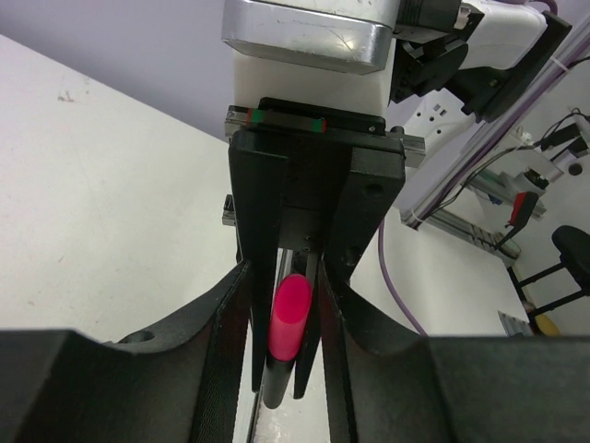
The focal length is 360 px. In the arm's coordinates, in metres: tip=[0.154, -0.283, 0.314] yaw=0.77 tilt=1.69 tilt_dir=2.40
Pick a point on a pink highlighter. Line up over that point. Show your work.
Pink highlighter: pixel (291, 305)
Where the gripper would land: (272, 295)
Gap right in the picture ≈ 0.009 m
Gap up in the picture ≈ -0.003 m
Picture right, in the arm's axes = (cos(yaw), sin(yaw)) = (cos(0.77), sin(0.77)) = (0.718, 0.696)
Picture up, in the arm's axes = (-sin(yaw), cos(yaw)) = (-0.696, 0.718)
Move = gap right × picture right + gap up × picture up = 0.009 × (0.718, 0.696) + (-0.003) × (-0.696, 0.718) = (0.009, 0.004) m
Target = tip + move = (0.154, -0.283) + (0.009, 0.004) = (0.163, -0.279) m
Length of the move = √(0.009² + 0.004²) = 0.010 m
Already lined up (within 0.02 m)? 0.010 < 0.02, so yes
